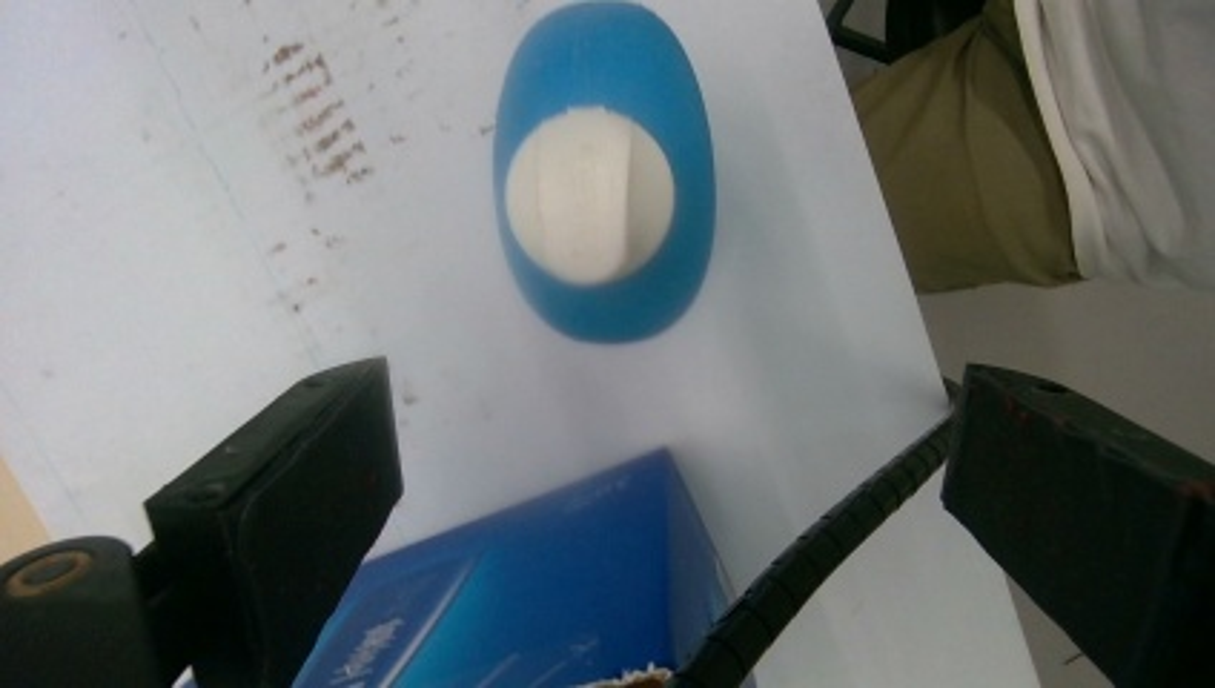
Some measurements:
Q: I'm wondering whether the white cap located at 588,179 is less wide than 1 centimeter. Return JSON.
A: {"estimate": false}
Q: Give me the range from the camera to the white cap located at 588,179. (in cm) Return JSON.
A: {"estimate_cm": 11.4}
